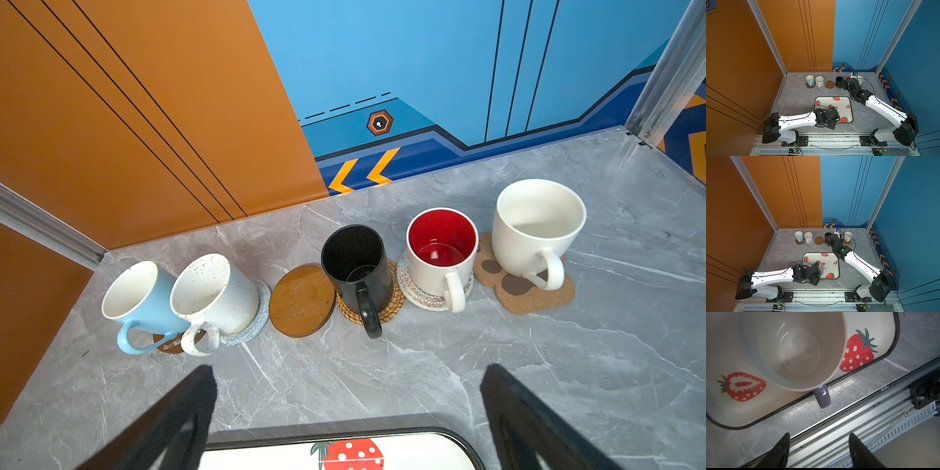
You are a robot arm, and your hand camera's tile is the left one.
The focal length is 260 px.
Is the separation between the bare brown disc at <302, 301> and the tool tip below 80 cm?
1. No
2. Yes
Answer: 2.
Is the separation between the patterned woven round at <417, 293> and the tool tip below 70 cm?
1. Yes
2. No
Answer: 1.
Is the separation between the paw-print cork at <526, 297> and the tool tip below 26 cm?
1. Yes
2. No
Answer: 2.
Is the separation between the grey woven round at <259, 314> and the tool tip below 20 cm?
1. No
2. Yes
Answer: 1.
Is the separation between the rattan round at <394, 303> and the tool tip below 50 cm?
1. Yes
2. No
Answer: 1.
